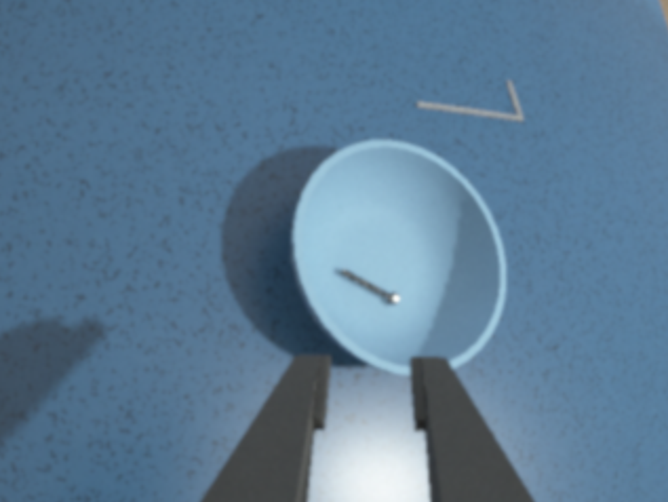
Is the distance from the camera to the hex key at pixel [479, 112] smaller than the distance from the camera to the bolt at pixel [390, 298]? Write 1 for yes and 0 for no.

0

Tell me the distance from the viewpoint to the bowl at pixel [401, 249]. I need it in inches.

9.3 in

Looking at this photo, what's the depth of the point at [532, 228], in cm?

28.1 cm

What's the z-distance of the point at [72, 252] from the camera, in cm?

18.4 cm

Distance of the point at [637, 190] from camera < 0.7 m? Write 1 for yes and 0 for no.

1

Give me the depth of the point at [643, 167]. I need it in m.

0.351 m

